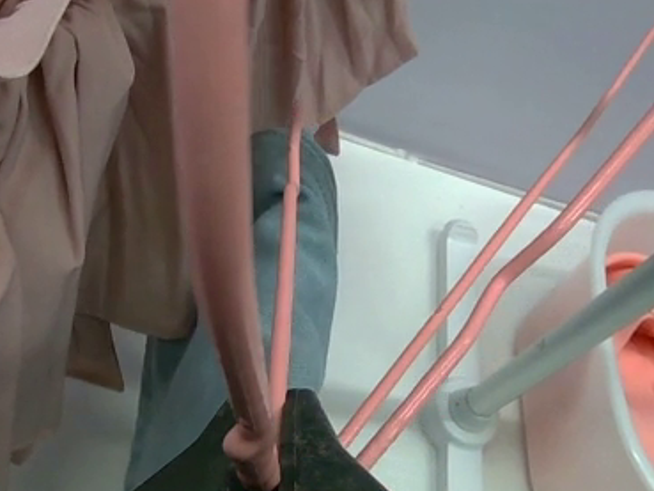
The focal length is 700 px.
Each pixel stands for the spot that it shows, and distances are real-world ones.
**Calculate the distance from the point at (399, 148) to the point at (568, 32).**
181 mm

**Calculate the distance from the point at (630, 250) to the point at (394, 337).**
200 mm

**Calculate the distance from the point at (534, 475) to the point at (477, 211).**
261 mm

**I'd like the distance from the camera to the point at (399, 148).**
689 mm

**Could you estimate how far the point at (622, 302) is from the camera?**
381 mm

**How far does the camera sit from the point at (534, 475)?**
538 mm

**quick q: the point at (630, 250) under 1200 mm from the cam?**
yes

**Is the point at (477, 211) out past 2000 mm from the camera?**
no

